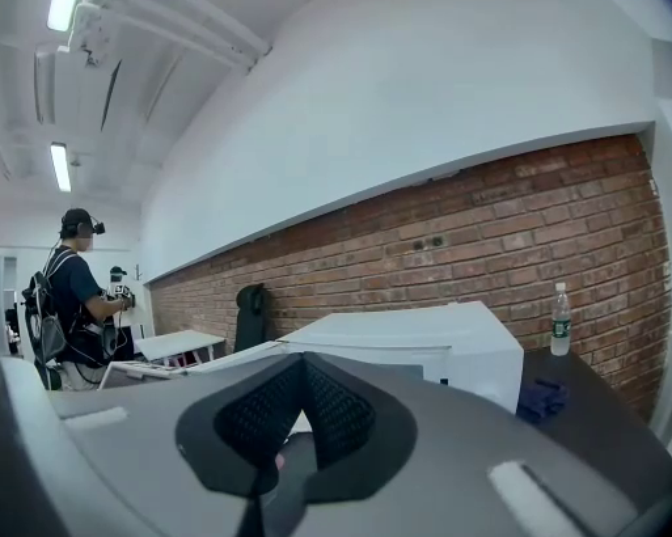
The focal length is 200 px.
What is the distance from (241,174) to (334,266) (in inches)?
31.86

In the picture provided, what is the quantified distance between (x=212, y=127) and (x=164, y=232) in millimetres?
1502

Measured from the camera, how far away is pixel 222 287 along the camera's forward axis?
143.3 centimetres

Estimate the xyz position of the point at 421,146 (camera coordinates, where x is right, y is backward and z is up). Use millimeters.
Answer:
(299, -588, 406)

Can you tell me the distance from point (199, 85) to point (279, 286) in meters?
2.160

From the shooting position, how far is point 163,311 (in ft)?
8.183

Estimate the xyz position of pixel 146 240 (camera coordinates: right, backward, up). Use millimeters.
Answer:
(-3388, -2568, 480)

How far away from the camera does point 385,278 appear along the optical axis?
0.812m

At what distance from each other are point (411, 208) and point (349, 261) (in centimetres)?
34.4

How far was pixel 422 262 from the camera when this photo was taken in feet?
2.427

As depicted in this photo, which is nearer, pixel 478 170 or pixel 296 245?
pixel 478 170

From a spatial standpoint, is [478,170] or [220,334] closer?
[478,170]

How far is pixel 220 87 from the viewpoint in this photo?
1.247 m

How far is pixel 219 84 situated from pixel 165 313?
3236 millimetres

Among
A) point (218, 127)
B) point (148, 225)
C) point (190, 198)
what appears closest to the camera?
point (218, 127)

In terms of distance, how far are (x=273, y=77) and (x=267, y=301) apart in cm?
145.5

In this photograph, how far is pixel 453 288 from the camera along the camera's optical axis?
687 mm

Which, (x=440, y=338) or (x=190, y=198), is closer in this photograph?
(x=440, y=338)

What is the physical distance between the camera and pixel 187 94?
125.2 centimetres

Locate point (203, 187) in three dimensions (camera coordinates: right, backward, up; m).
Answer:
(-1.062, -1.309, 0.658)

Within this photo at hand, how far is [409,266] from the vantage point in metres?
0.763

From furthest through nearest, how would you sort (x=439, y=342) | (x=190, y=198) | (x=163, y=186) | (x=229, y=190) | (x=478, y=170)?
1. (x=163, y=186)
2. (x=190, y=198)
3. (x=229, y=190)
4. (x=478, y=170)
5. (x=439, y=342)

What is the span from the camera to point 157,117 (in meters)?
1.335
